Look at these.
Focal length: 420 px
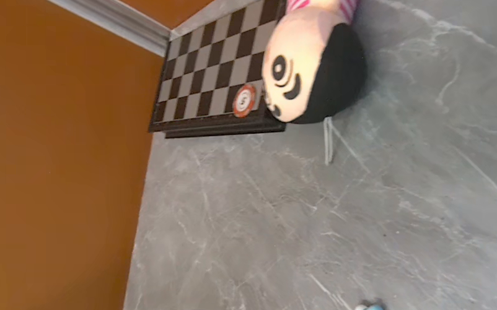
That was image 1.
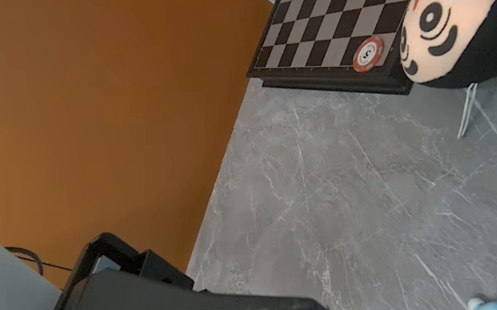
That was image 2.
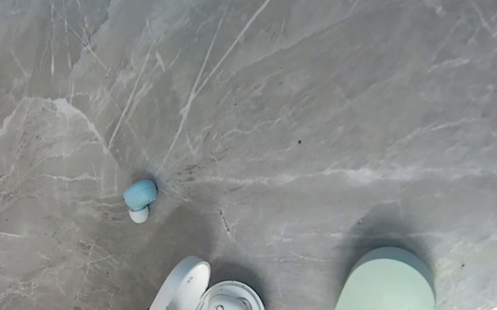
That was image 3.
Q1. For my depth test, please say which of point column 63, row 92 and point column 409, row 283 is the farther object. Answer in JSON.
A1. {"answer": "point column 63, row 92"}

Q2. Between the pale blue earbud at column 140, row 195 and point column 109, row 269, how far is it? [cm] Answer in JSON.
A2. {"answer_cm": 7.1}

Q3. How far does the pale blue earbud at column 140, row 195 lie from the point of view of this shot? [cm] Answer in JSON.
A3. {"answer_cm": 24.9}

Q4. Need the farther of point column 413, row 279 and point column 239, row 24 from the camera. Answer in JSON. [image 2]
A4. {"answer": "point column 239, row 24"}

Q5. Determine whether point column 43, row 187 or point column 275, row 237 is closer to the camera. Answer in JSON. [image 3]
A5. {"answer": "point column 275, row 237"}

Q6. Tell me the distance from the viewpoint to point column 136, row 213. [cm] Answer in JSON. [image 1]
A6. {"answer_cm": 83.3}

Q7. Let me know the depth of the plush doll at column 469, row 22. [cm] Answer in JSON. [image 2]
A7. {"answer_cm": 34.5}

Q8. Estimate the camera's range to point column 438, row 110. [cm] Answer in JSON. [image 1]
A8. {"answer_cm": 37.5}

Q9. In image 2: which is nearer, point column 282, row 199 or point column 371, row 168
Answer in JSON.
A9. {"answer": "point column 371, row 168"}

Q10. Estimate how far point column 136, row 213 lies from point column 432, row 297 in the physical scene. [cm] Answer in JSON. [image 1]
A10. {"answer_cm": 62.9}

